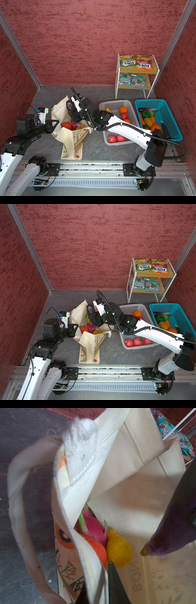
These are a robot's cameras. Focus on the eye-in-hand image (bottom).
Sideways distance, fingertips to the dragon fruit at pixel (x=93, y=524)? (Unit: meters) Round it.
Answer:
0.02 metres to the left
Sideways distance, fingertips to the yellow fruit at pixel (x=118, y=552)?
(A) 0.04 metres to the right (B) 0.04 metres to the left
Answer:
(A)
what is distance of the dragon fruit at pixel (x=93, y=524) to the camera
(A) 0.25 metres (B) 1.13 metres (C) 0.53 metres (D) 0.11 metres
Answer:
(A)
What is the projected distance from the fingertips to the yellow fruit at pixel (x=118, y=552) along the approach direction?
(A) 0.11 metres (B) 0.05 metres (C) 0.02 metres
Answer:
(A)
